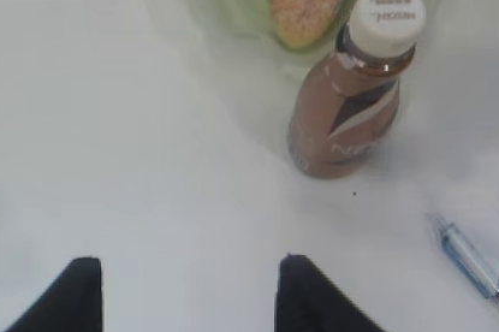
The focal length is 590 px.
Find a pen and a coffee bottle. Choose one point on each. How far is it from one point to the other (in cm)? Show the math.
Pen: at (453, 241), depth ≈ 37.9 cm
Coffee bottle: at (346, 107), depth ≈ 31.7 cm
Offset in the image plane ≈ 11.8 cm
Depth offset = 37.9 - 31.7 = 6.2 cm
Total distance = sqrt(offset in the image plane^2 + depth offset^2) = sqrt(11.8^2 + 6.2^2) = 13.3 cm
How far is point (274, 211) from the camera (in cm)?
40.0
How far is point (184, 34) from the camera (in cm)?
46.0
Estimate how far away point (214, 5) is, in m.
0.460
